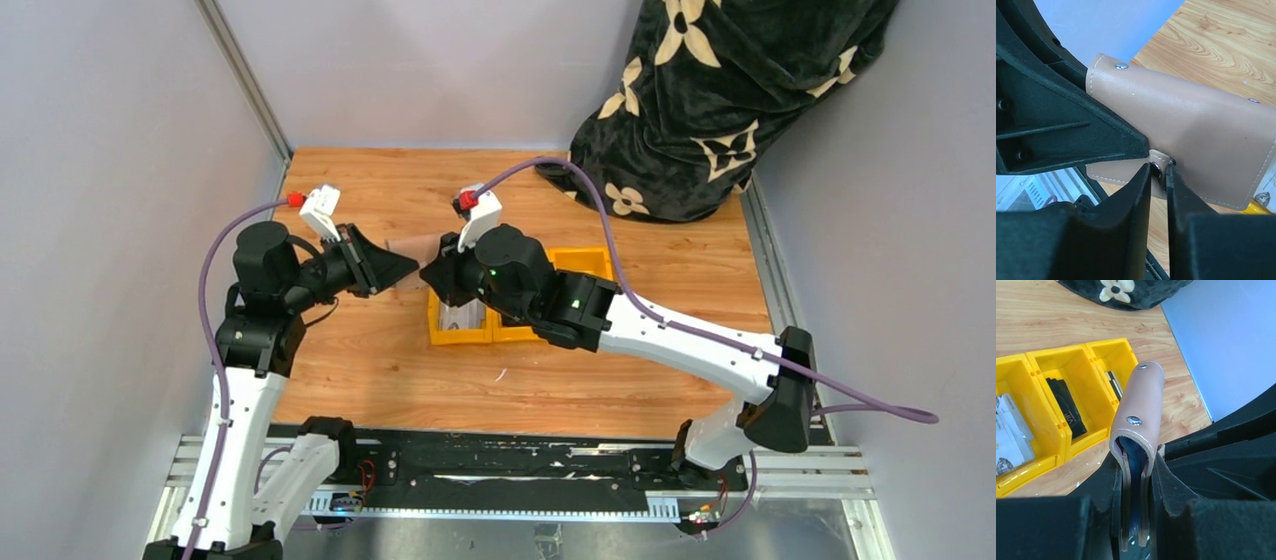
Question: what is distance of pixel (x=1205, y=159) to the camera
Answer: about 0.132 meters

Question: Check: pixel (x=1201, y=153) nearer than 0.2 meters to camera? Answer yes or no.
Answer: yes

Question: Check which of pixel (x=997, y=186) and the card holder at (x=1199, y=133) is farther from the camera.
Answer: pixel (x=997, y=186)

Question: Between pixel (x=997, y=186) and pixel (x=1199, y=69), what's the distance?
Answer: about 0.578 meters

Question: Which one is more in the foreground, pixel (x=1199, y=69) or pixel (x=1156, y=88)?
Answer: pixel (x=1156, y=88)

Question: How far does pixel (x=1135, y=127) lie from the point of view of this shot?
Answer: about 0.140 meters

